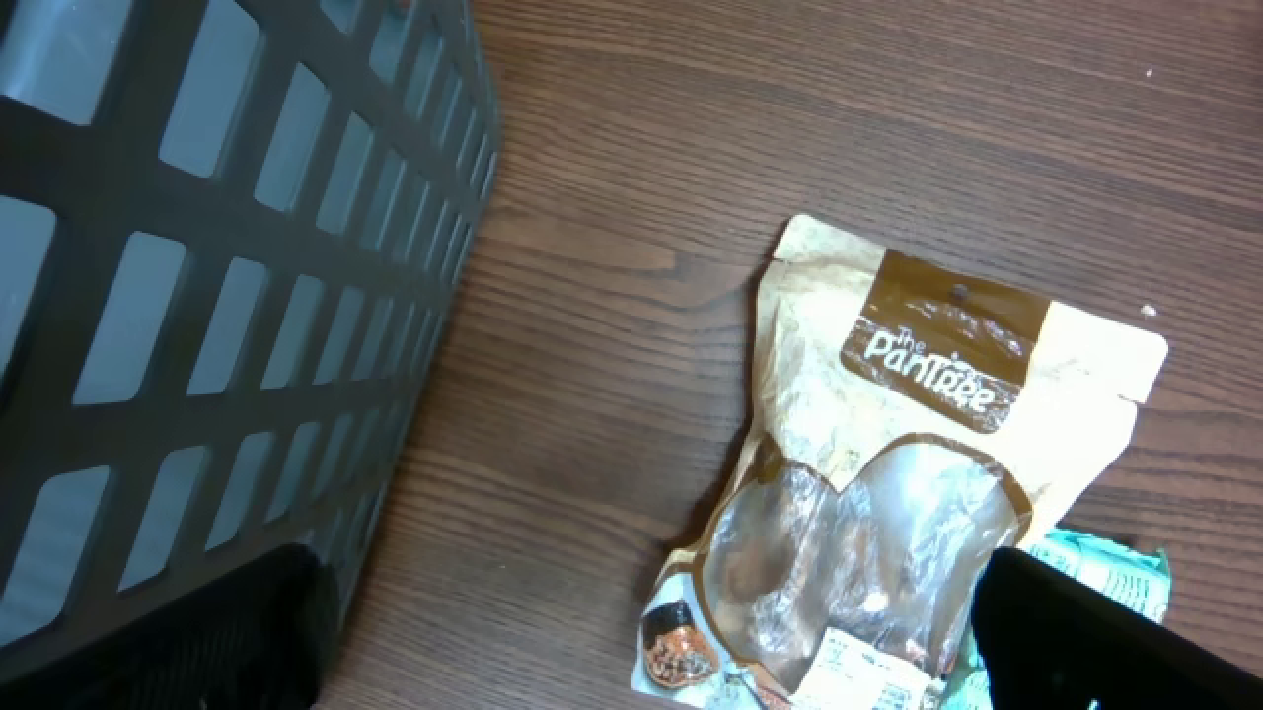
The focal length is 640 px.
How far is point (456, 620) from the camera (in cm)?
30.2
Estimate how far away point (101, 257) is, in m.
0.089
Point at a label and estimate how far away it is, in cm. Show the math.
Position in the image: (944, 334)
Endpoints: (867, 299), (1025, 371)
Span in pixels = √((1025 − 867)² + (371 − 299)²) = 174 px
Actual span ≈ 6.9 cm
Distance from the camera = focal length × actual span ÷ span in pixels = 640 × 6.9 ÷ 174 = 25.4 cm
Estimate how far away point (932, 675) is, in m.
0.262
